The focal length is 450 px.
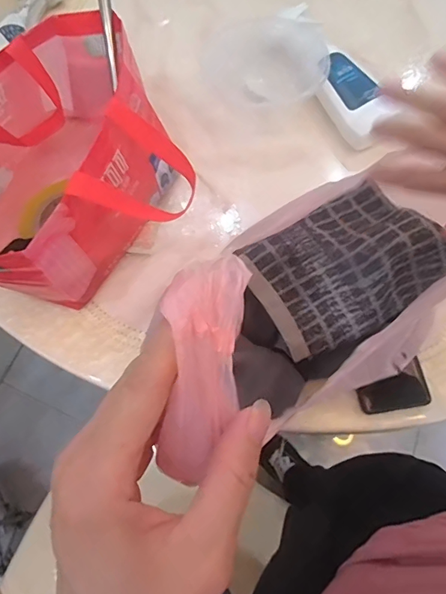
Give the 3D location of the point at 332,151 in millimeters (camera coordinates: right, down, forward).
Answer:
(155, -208, 633)

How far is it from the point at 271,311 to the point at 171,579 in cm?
31.5

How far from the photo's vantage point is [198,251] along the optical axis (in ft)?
1.962

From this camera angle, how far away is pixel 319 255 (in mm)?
445

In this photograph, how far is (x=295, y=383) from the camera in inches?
18.85

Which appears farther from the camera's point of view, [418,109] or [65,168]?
[65,168]

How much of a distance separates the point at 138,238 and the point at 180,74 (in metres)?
0.306

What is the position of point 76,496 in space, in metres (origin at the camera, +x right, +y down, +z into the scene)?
(-0.047, 0.063, 0.150)

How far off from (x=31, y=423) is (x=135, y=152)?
3.752 ft

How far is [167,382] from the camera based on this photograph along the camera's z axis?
0.519 feet

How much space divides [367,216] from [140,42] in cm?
52.0

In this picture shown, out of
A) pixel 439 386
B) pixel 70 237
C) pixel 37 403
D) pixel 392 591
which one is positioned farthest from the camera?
pixel 37 403

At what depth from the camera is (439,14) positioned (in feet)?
2.376

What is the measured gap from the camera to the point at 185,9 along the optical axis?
77.6cm

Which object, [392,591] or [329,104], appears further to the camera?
[329,104]

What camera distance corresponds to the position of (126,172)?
19.97 inches

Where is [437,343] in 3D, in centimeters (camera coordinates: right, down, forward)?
(24.5, 5.2, 53.6)

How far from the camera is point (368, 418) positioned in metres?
0.516

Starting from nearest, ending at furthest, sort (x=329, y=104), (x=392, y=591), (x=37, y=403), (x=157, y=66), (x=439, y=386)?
(x=392, y=591), (x=439, y=386), (x=329, y=104), (x=157, y=66), (x=37, y=403)

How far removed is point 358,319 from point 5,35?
72.7 centimetres

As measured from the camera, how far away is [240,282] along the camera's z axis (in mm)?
181

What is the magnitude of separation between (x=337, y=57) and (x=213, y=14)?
0.271 m

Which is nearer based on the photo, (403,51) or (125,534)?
(125,534)
